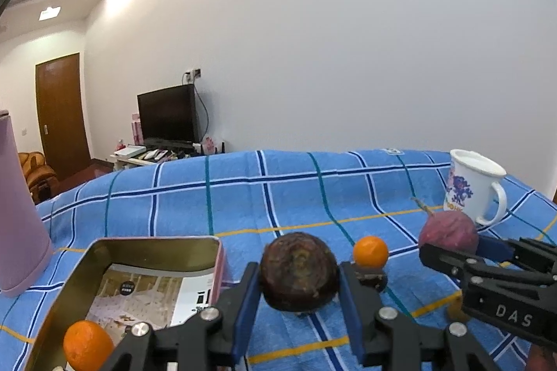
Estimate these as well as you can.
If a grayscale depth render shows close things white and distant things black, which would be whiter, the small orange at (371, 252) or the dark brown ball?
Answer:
the dark brown ball
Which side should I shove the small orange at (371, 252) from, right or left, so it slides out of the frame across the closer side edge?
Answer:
left
